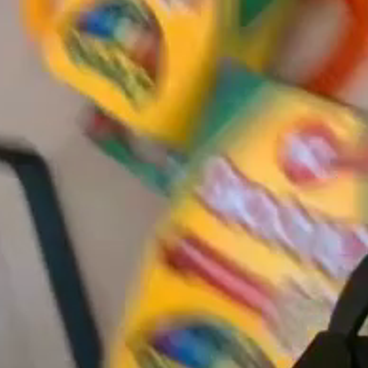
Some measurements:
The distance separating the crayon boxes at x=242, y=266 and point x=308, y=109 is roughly 4.4 cm.
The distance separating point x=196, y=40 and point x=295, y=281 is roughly 7.6 cm.
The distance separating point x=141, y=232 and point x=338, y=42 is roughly 9.7 cm.
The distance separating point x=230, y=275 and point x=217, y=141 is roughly 3.8 cm.
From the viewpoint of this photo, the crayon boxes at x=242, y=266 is 16.1 cm away.
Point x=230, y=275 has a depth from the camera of 16.3 cm.
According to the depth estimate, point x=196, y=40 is 18.3 cm from the camera.
